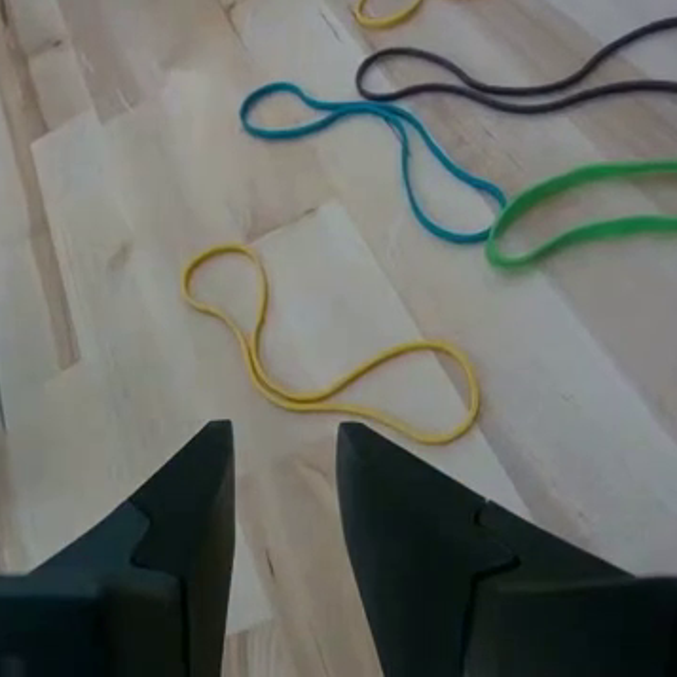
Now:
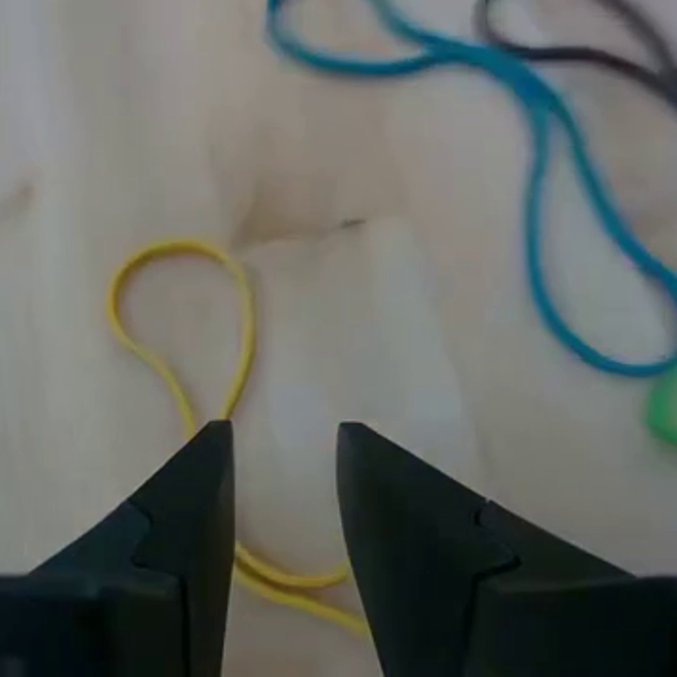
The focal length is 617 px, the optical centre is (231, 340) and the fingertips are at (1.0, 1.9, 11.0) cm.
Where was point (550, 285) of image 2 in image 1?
[425, 209]
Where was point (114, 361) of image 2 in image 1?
[190, 319]
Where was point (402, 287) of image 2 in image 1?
[344, 234]
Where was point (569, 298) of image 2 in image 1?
[437, 213]
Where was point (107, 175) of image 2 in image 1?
[169, 226]
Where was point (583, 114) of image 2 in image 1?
[425, 119]
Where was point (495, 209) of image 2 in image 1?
[386, 180]
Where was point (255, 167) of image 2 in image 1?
[249, 200]
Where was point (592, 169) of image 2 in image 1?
[435, 144]
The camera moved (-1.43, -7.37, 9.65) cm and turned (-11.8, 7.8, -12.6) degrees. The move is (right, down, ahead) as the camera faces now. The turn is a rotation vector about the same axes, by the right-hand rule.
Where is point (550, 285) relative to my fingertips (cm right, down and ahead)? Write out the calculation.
Same point in image 1: (425, 209)
Lens distortion: small
Corrected for the turn = (425, 209) rotated by (11.8, -7.8, 12.6) degrees = (383, 115)
Parallax in y = 115 − 285 = -170 px
Pixels from centre = 115 − 340 = -225 px
Depth = (focal length × move down − pixels from centre × move ahead) ÷ parallax = (617 × (-7.37) − (-225) × 9.65) ÷ (-170) = (-4547.29 − (-2171.25)) ÷ (-170) = -2376.04 ÷ (-170) = 14.0 cm
Right of the camera = (x − centre x) × depth ÷ focal length = (550 − 231) × 14.0 ÷ 617 = 7.2 cm
Down from the camera = (y − centre y) × depth ÷ focal length = (285 − 340) × 14.0 ÷ 617 = -1.2 cm
Offset = (right, down, depth) − fingertips = (7.2, -1.2, 14.0) − (1.0, 1.9, 11.0) = (6.2, -3.1, 3.0) cm
Would the fingertips close on that exact spot? no
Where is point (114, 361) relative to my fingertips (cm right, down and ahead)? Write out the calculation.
Same point in image 1: (190, 319)
Lens distortion: small
Corrected for the turn = (190, 319) rotated by (11.8, -7.8, 12.6) degrees = (122, 170)
Parallax in y = 170 − 361 = -191 px
Pixels from centre = 170 − 340 = -170 px
Depth = (focal length × move down − pixels from centre × move ahead) ÷ parallax = (617 × (-7.37) − (-170) × 9.65) ÷ (-191) = (-4547.29 − (-1640.5)) ÷ (-191) = -2906.79 ÷ (-191) = 15.2 cm
Right of the camera = (x − centre x) × depth ÷ focal length = (114 − 231) × 15.2 ÷ 617 = -2.9 cm
Down from the camera = (y − centre y) × depth ÷ focal length = (361 − 340) × 15.2 ÷ 617 = 0.5 cm
Offset = (right, down, depth) − fingertips = (-2.9, 0.5, 15.2) − (1.0, 1.9, 11.0) = (-3.9, -1.4, 4.2) cm
Would the fingertips close on that exact spot? no
